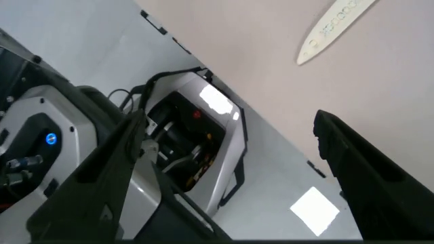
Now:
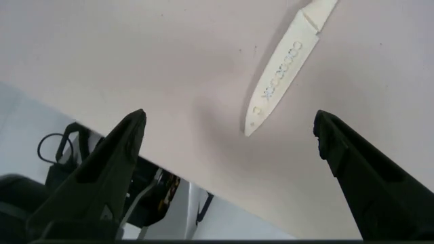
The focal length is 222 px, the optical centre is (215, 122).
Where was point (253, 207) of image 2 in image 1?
[287, 119]
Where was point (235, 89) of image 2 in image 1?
[299, 11]
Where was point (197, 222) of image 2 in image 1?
[219, 206]
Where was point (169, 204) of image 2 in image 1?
[198, 180]
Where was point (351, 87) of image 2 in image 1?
[408, 25]
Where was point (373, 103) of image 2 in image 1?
[429, 44]
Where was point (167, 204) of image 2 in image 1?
[196, 180]
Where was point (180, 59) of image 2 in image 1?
out of view
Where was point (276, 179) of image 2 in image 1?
[314, 98]
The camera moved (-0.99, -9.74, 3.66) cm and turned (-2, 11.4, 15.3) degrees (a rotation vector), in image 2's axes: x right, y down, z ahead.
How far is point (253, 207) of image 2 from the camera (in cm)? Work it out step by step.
Same point in image 1: (287, 119)
Lens distortion: small
With the camera's turn undone = (287, 119) rotated by (2, -11.4, -15.3) degrees = (237, 99)
Parallax in y = 99 - 207 = -108 px
Pixels from centre = 99 - 122 = -23 px
Depth = (focal length × move down - pixels from centre × move ahead) / parallax = (222 × (-9.74) - (-23) × 3.66) / (-108) = (-2162.28 - (-84.18)) / (-108) = -2078.1 / (-108) = 19.2 cm
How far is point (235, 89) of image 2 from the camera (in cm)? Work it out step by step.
Same point in image 1: (299, 11)
Lens distortion: small
With the camera's turn undone = (299, 11) rotated by (2, -11.4, -15.3) degrees = (221, -6)
Parallax in y = -6 - 89 = -95 px
Pixels from centre = -6 - 122 = -128 px
Depth = (focal length × move down - pixels from centre × move ahead) / parallax = (222 × (-9.74) - (-128) × 3.66) / (-95) = (-2162.28 - (-468.48)) / (-95) = -1693.8 / (-95) = 17.8 cm
